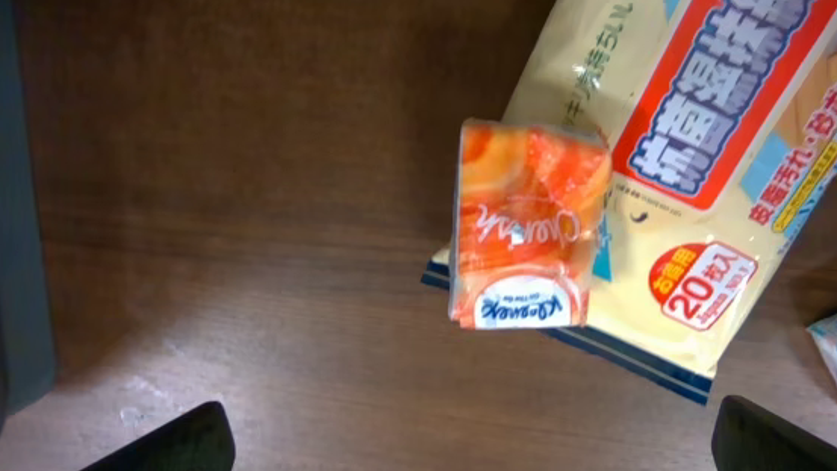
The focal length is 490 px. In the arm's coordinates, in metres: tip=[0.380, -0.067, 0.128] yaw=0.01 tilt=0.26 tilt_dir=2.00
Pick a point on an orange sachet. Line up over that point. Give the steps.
Orange sachet: at (533, 168)
Where the gripper would land: (499, 292)
Error right in the image ≈ 0.010 m
Error up in the image ≈ 0.045 m
Image right, in the arm's axes = (cos(yaw), sin(yaw)) = (cos(0.01), sin(0.01)) = (1.000, 0.010)
Image up, in the arm's axes = (-sin(yaw), cos(yaw)) = (-0.010, 1.000)
Move = error right * image right + error up * image up = 0.010 * (1.000, 0.010) + 0.045 * (-0.010, 1.000) = (0.010, 0.045) m
New position = tip + move = (0.380, -0.067) + (0.010, 0.045) = (0.390, -0.022) m
Length of the move = sqrt(0.010^2 + 0.045^2) = 0.046 m
Already lined up (within 0.02 m)? 0.046 >= 0.02, so no
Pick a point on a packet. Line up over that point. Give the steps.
Packet: at (736, 77)
Where the gripper would land: (499, 292)
Error right in the image ≈ 0.080 m
Error up in the image ≈ 0.077 m
Image right, in the arm's axes = (cos(yaw), sin(yaw)) = (cos(0.01), sin(0.01)) = (1.000, 0.010)
Image up, in the arm's axes = (-sin(yaw), cos(yaw)) = (-0.010, 1.000)
Move = error right * image right + error up * image up = 0.080 * (1.000, 0.010) + 0.077 * (-0.010, 1.000) = (0.079, 0.078) m
New position = tip + move = (0.380, -0.067) + (0.079, 0.078) = (0.459, 0.011) m
Length of the move = sqrt(0.079^2 + 0.078^2) = 0.111 m
Already lined up (within 0.02 m)? 0.111 >= 0.02, so no
